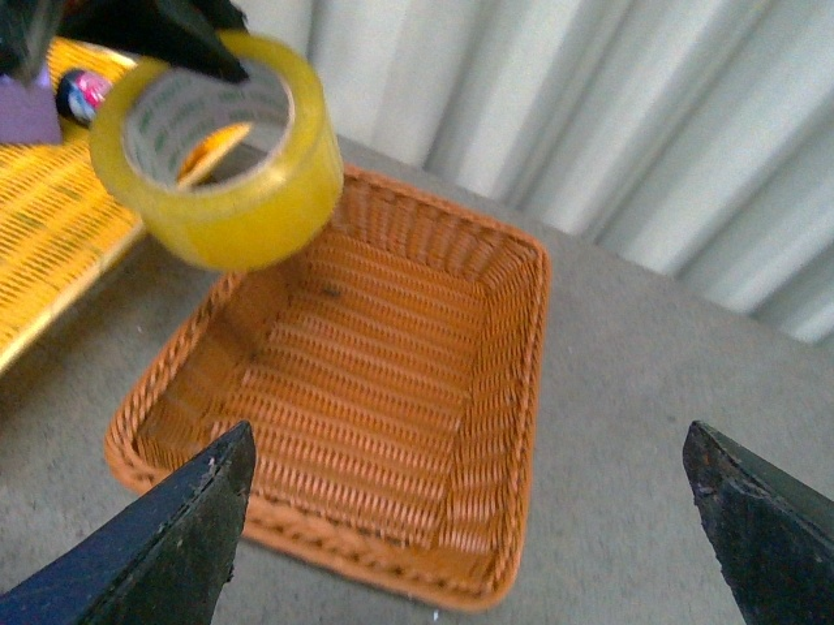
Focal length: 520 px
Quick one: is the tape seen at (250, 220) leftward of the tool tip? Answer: yep
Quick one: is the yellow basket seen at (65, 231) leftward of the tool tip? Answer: yep
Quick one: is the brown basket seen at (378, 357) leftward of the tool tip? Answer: yep
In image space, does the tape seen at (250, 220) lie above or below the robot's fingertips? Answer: above
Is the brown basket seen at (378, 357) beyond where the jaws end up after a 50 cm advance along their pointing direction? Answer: nope
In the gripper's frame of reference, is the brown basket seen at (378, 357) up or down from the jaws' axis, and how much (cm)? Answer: down by 16.8 cm
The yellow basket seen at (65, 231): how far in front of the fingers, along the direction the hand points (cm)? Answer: approximately 31.8 cm
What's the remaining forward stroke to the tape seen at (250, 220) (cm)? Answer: approximately 14.0 cm
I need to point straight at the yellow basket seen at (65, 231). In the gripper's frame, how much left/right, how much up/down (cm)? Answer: left by 29.3 cm and down by 7.7 cm
